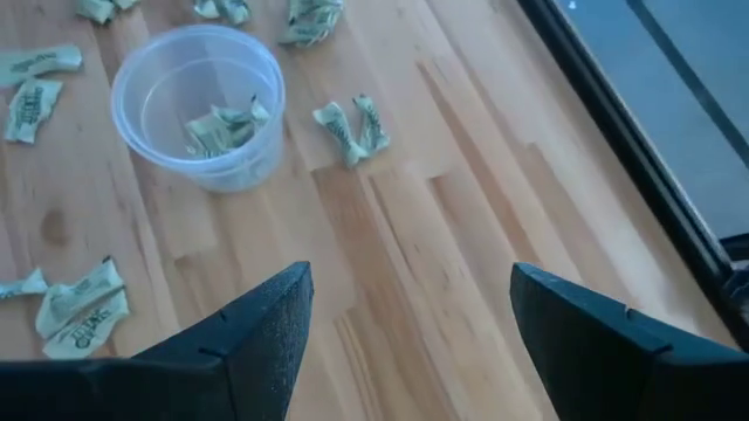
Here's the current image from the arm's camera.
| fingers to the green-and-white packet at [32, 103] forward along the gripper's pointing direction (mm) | 228 |
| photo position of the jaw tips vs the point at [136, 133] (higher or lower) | lower |
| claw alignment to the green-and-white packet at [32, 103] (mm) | 303 left, then 30 up |
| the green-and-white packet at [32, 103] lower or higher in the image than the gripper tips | higher |
